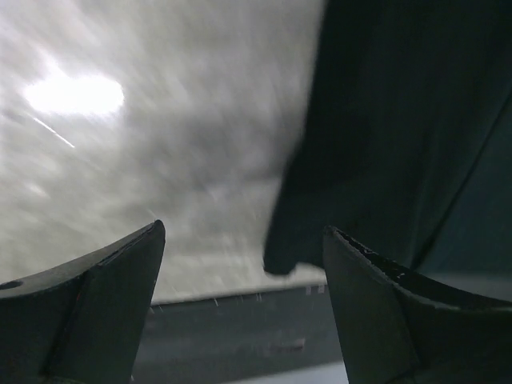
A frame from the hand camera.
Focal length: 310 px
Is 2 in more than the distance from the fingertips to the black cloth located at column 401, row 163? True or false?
false
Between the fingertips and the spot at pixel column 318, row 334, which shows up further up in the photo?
the fingertips
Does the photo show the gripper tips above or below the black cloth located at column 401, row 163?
below
